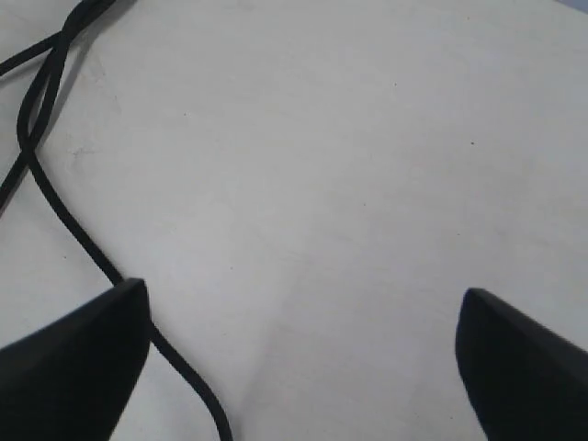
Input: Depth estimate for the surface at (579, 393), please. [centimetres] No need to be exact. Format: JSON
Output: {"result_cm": 7}
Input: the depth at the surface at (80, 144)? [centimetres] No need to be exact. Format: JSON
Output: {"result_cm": 29}
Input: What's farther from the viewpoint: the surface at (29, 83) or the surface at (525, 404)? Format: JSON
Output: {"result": "surface at (29, 83)"}
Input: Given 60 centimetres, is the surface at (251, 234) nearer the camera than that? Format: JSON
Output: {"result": true}
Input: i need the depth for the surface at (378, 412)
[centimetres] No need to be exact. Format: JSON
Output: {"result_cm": 26}
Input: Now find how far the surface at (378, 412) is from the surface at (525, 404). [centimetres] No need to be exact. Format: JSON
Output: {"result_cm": 19}
